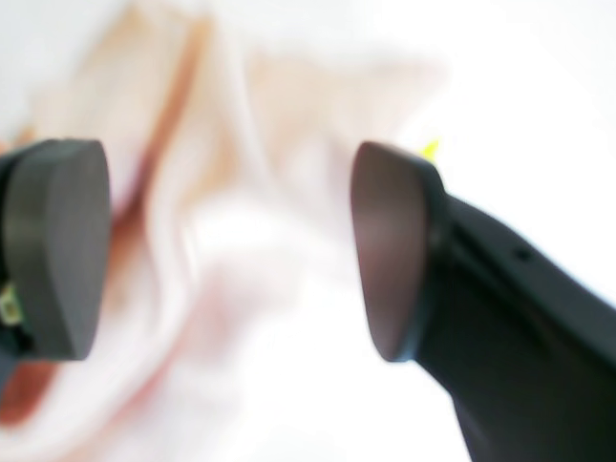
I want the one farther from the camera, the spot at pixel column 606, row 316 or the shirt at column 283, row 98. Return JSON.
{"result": "shirt at column 283, row 98"}

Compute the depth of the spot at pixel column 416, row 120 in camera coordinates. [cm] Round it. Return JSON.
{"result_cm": 24}

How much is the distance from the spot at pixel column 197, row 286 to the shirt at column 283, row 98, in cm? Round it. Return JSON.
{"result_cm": 10}

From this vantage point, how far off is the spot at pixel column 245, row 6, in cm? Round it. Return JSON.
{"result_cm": 25}

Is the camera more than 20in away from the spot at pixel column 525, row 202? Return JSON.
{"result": false}

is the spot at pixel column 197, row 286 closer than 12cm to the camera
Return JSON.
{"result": false}

